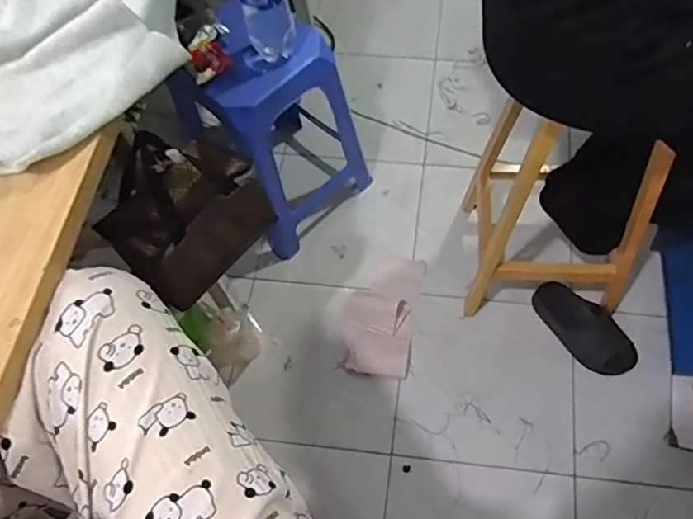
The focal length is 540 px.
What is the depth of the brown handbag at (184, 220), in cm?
80.8
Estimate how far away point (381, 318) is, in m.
1.345
